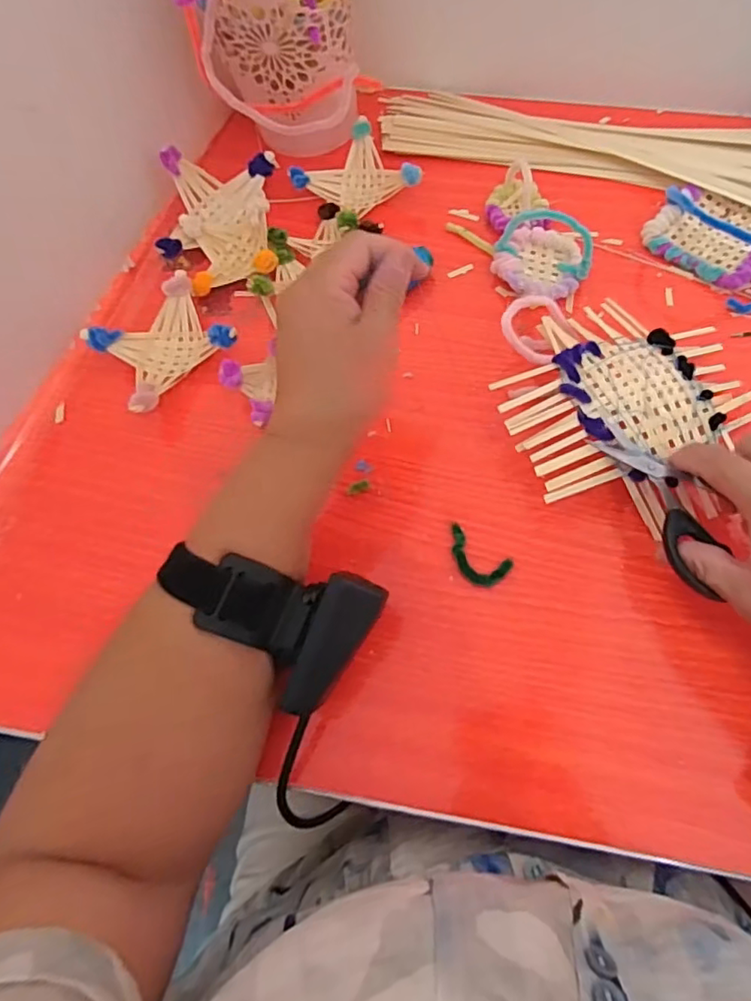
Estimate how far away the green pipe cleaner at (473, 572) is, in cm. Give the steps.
Endpoints: (450, 527), (512, 569)
True size ≈ 4.6 cm
Size in pixels = √((512 - 450)² + (569 - 527)²) = 75 px
Focal length ≈ 580 px
Depth = focal length · true size / size in pixels = 580 · 4.6 / 75 = 35.6 cm
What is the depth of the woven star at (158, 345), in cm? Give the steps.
Endpoints: (128, 405), (235, 331)
True size ≈ 9.5 cm
Size in pixels = √((235 - 128)² + (405 - 331)²) = 130 px
Depth = focal length · true size / size in pixels = 580 · 9.5 / 130 = 42.4 cm
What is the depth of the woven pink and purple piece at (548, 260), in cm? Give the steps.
Endpoints: (491, 256), (592, 256)
True size ≈ 7.7 cm
Size in pixels = 592 - 491 = 101 px
Depth = focal length · true size / size in pixels = 580 · 7.7 / 101 = 44.2 cm
